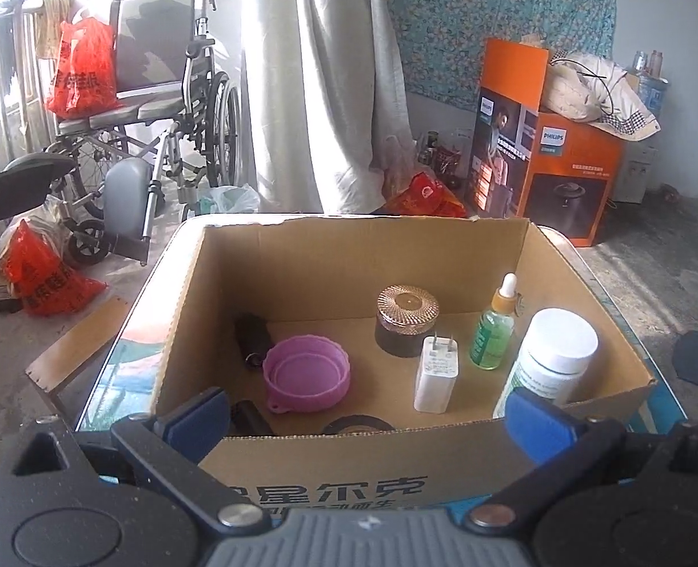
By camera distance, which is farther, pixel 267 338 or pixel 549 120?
pixel 549 120

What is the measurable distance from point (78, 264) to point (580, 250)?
1918 mm

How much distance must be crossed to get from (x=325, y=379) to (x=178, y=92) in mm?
1346

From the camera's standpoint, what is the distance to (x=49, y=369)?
726mm

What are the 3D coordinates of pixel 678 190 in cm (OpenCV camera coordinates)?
(215.3, -63.1, 214.5)

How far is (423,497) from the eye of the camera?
273 mm

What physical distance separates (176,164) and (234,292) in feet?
3.06

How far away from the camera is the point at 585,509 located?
0.06 m

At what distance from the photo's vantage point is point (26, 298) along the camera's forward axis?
1.07 metres

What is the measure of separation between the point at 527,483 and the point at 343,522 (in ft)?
0.11

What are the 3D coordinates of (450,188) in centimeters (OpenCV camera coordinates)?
(47.4, -44.8, 193.3)

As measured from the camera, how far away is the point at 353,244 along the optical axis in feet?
1.31

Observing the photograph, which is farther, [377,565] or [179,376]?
[179,376]

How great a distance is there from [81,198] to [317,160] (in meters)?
0.93

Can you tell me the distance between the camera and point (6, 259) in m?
1.05

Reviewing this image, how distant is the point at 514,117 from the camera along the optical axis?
1353 millimetres

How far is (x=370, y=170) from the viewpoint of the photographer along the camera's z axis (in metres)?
1.52

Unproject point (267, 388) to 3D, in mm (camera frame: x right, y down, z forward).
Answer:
(-69, 88, 348)

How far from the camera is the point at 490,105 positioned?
4.922ft

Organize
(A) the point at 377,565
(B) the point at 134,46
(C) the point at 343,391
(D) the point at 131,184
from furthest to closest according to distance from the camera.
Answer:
(B) the point at 134,46 > (D) the point at 131,184 > (C) the point at 343,391 > (A) the point at 377,565

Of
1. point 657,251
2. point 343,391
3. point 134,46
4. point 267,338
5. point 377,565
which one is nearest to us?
point 377,565

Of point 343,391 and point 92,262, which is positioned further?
point 92,262

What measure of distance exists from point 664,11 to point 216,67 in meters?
2.40
